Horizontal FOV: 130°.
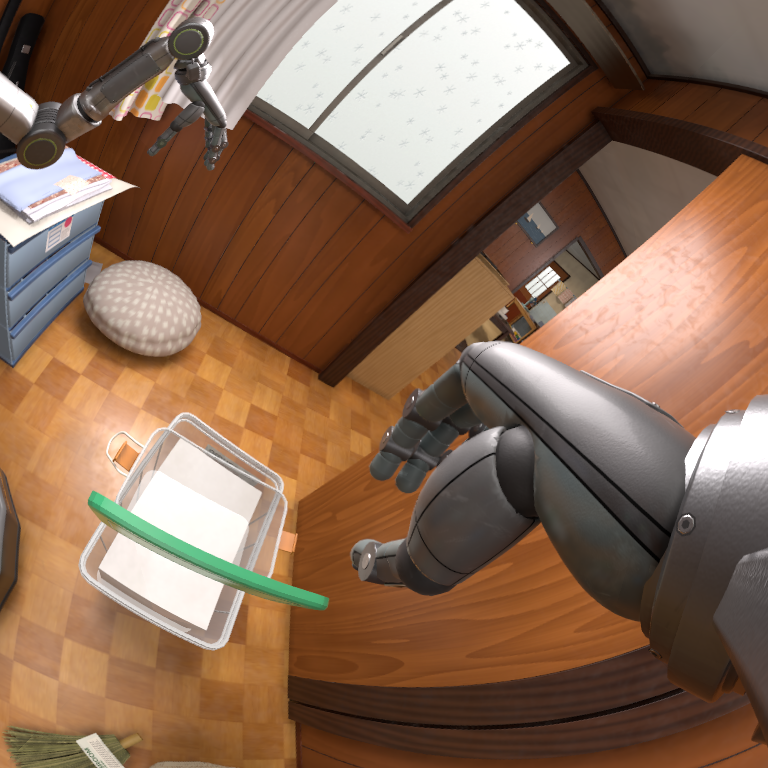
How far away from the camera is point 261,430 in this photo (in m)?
1.41

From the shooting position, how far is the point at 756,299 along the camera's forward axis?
0.33 m

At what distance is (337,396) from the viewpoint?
1919mm

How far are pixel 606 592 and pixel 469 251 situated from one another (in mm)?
1516

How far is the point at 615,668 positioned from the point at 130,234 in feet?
7.11

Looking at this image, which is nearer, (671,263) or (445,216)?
(671,263)

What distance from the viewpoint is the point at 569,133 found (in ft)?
3.34

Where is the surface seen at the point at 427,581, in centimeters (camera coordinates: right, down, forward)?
(1.5, 6.7, 10.2)

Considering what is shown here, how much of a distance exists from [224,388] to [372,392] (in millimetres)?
1019

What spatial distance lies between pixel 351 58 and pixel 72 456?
1709mm

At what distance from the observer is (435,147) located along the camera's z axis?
3.789 feet

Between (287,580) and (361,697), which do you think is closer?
(361,697)

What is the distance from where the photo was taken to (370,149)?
1.16m

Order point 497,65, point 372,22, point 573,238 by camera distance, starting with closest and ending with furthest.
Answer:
point 372,22 < point 497,65 < point 573,238

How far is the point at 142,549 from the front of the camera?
607 mm

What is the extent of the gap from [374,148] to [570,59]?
98.8cm

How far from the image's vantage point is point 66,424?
78.2 cm

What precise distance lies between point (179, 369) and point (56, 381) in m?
0.55

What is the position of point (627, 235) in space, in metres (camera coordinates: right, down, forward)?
(2.562, -1.562, 2.690)

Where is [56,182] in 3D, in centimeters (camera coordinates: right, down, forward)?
(-98.0, -60.3, 54.0)

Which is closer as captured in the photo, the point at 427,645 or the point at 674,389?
the point at 674,389

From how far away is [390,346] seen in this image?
1.95 meters

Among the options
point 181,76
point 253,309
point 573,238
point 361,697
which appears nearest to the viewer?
point 181,76
